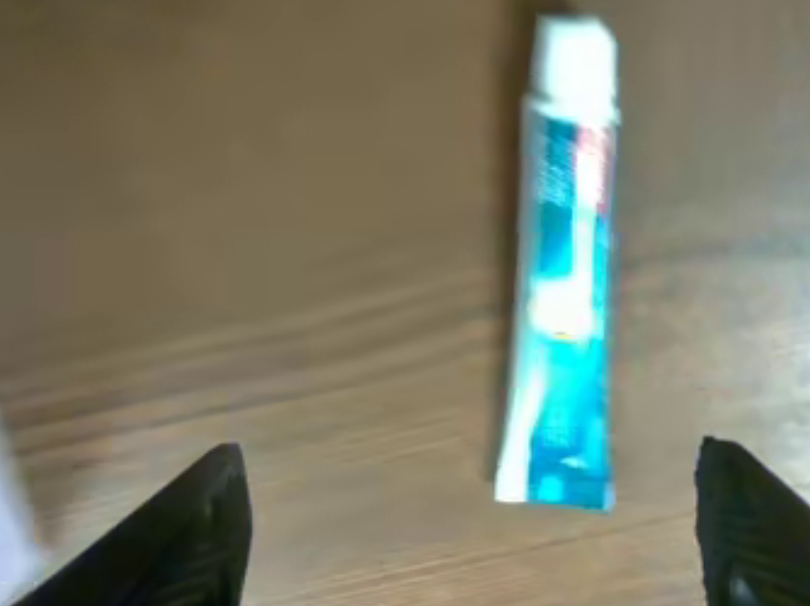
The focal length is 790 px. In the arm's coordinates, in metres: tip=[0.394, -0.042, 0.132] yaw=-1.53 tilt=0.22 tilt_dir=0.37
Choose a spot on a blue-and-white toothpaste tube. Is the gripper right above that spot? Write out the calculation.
Blue-and-white toothpaste tube: pixel (568, 263)
Spot straight below the gripper: (490, 222)
Error right in the picture ≈ 0.021 m
Error up in the picture ≈ -0.006 m
Picture right, in the arm's axes = (cos(yaw), sin(yaw)) = (cos(-1.53), sin(-1.53)) = (0.041, -0.999)
Picture up, in the arm's axes = (-sin(yaw), cos(yaw)) = (0.999, 0.041)
Move = error right × picture right + error up × picture up = 0.021 × (0.041, -0.999) + (-0.006) × (0.999, 0.041) = (-0.005, -0.021) m
Target = tip + move = (0.394, -0.042) + (-0.005, -0.021) = (0.389, -0.063) m
Length of the move = √((-0.005)² + (-0.021)²) = 0.022 m
Lined up (within 0.02 m)? 0.022 ≥ 0.02, so no
